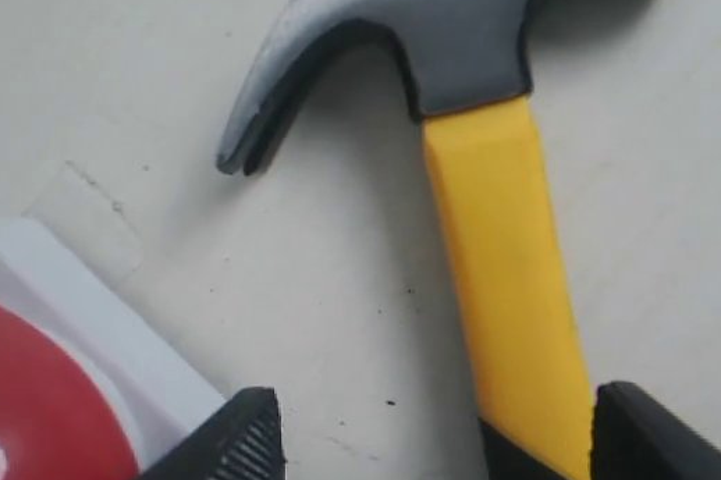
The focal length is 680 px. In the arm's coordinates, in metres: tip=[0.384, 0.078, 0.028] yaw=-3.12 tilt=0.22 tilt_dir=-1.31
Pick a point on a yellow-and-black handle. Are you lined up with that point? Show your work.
Yellow-and-black handle: pixel (490, 259)
Spot straight below the gripper: (444, 356)
Error right in the picture ≈ 0.010 m
Error up in the picture ≈ 0.027 m
Picture right, in the arm's axes = (cos(yaw), sin(yaw)) = (cos(-3.12), sin(-3.12)) = (-1.000, -0.022)
Picture up, in the arm's axes = (-sin(yaw), cos(yaw)) = (0.022, -1.000)
Move = error right * picture right + error up * picture up = 0.010 * (-1.000, -0.022) + 0.027 * (0.022, -1.000) = (-0.009, -0.027) m
Goal = tip + move = (0.384, 0.078) + (-0.009, -0.027) = (0.375, 0.051) m
Distance to move = sqrt((-0.009)^2 + (-0.027)^2) = 0.028 m
Lined up (within 0.02 m)? 0.028 >= 0.02, so no
